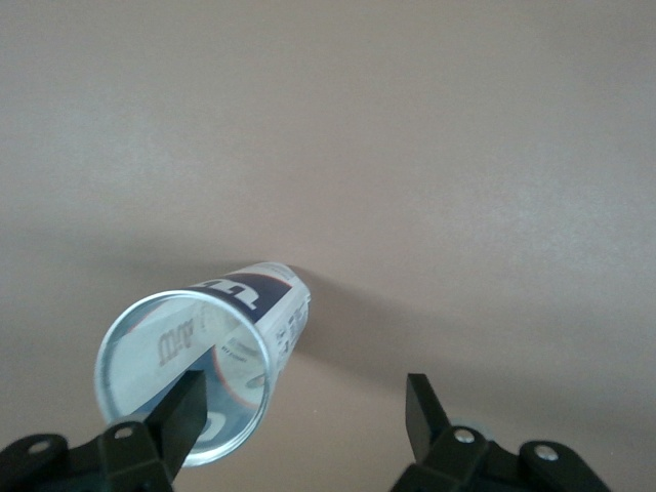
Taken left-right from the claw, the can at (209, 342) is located 3 inches to the left.
